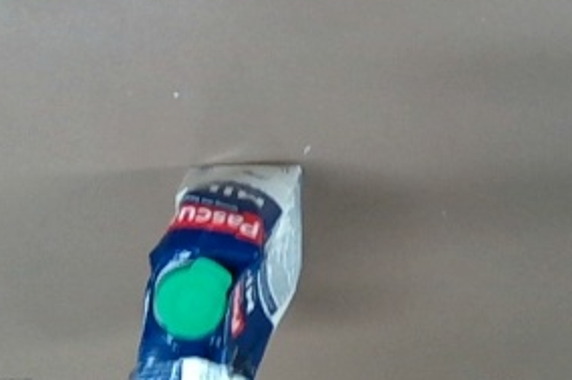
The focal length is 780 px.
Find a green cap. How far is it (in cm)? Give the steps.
Pixel: (190, 296)
Edges: (165, 326), (223, 268)
Span in the image = √((223 − 165)² + (326 − 268)²) = 82 px
Actual span ≈ 3.6 cm
Distance = focal length × actual span / span in the image = 780 × 3.6 / 82 = 34.2 cm
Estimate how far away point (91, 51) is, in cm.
50.6
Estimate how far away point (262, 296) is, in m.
0.400
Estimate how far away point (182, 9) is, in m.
0.502
